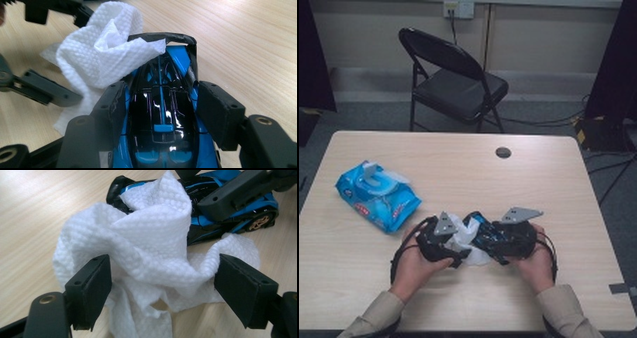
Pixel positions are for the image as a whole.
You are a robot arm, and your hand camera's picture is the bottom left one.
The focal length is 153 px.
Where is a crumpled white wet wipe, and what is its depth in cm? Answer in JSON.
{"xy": [147, 250], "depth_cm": 8.0}
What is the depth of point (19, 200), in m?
0.167
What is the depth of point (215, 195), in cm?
9.4
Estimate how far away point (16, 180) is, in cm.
18.6
